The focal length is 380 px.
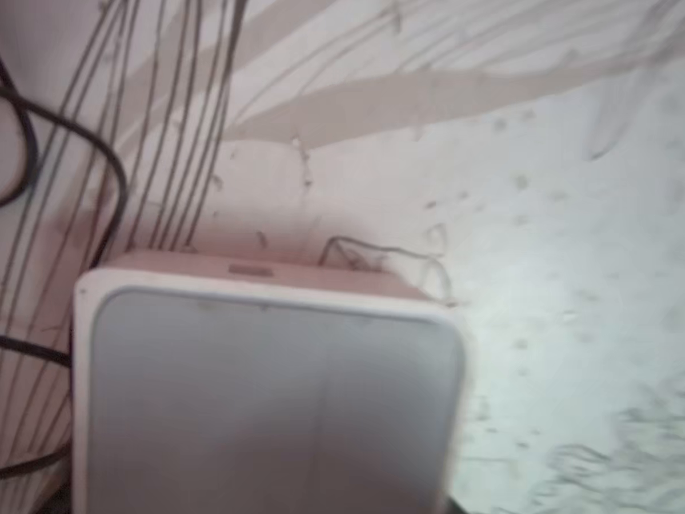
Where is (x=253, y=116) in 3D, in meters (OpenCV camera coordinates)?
(-0.019, -0.027, 0.079)

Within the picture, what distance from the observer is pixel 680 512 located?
11.7 cm

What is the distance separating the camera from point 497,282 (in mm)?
97

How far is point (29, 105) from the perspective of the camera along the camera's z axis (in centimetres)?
6.7

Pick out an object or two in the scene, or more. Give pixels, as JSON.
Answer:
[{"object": "switch", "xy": [266, 415]}]

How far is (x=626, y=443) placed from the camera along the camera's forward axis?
0.111 meters

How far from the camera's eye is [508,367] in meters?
0.101

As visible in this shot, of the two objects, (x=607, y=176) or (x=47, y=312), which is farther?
(x=607, y=176)

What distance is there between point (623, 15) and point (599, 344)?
6.4 cm

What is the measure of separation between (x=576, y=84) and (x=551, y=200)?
0.022 metres

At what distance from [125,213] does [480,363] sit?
0.285 feet

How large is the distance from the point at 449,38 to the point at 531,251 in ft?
0.150

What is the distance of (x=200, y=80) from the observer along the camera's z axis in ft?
0.247

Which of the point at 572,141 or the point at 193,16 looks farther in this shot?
the point at 572,141

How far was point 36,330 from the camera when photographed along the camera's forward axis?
0.240ft

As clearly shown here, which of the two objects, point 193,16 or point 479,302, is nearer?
point 193,16

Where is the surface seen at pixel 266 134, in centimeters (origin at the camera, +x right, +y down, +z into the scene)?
(-1.6, -2.4, 8.0)

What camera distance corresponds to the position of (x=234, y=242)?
8.1 centimetres
